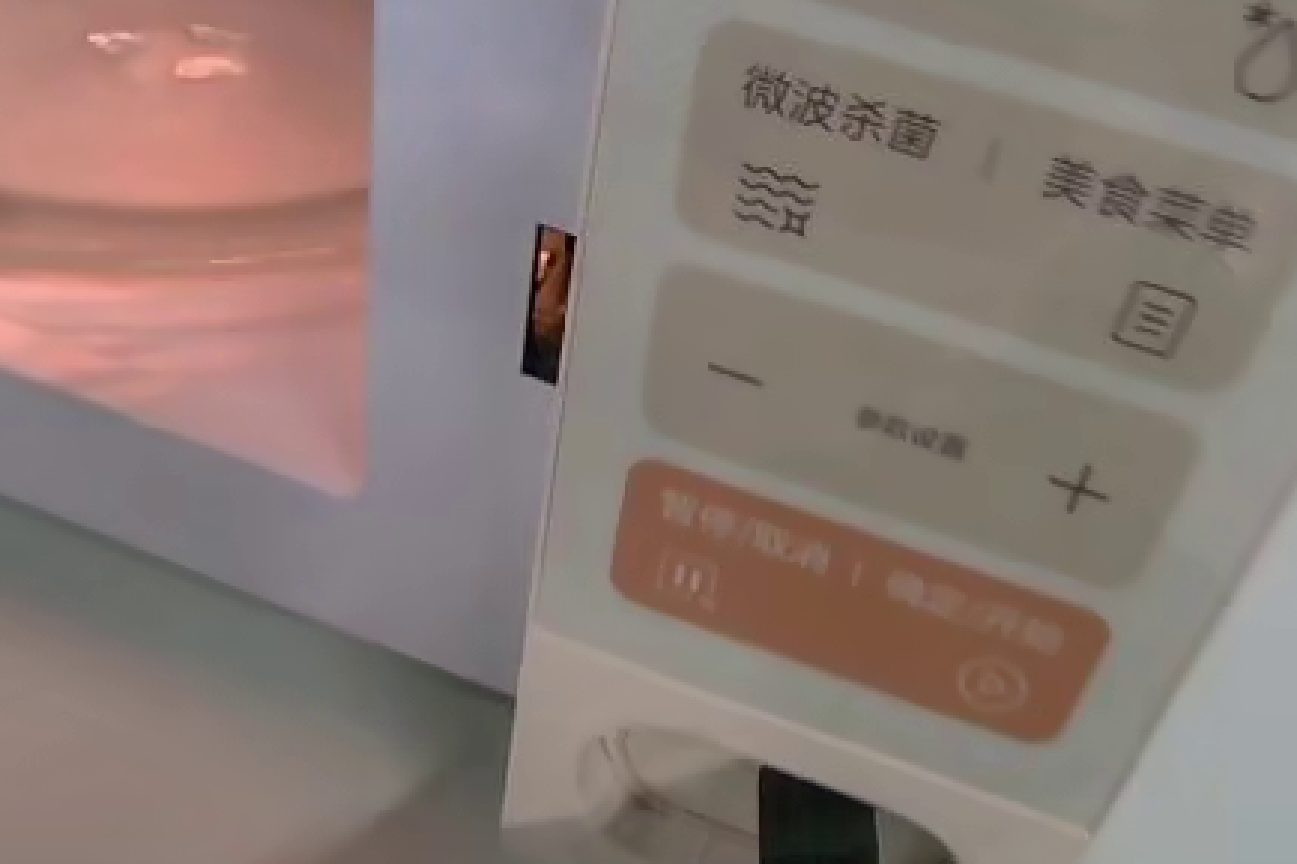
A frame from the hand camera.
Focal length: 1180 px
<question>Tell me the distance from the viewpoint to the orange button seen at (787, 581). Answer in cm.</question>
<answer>approximately 14.1cm</answer>
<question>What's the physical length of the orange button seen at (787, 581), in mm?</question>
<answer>approximately 59mm</answer>
